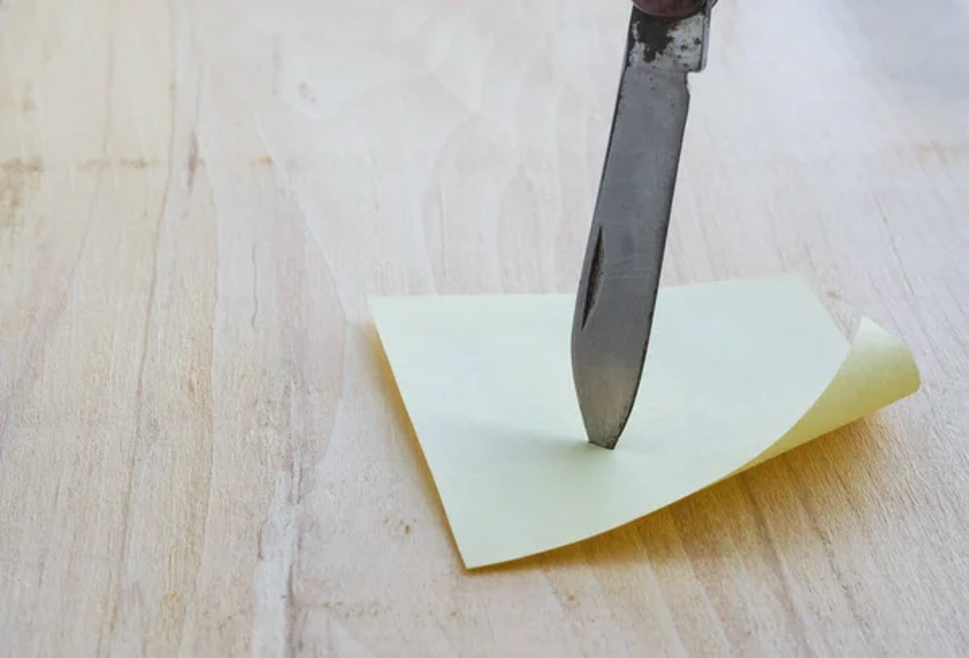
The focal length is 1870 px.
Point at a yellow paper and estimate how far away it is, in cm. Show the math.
Position in the image: (677, 422)
Opposite edges: (415, 427), (914, 364)
Apparent span = sqrt((914 - 415)^2 + (427 - 364)^2) = 503 px
Real span ≈ 7.4 cm
Distance from the camera = focal length * real span / apparent span = 1870 * 7.4 / 503 = 27.5 cm
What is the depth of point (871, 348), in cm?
27.5
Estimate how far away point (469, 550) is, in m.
0.253
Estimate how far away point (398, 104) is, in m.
0.348
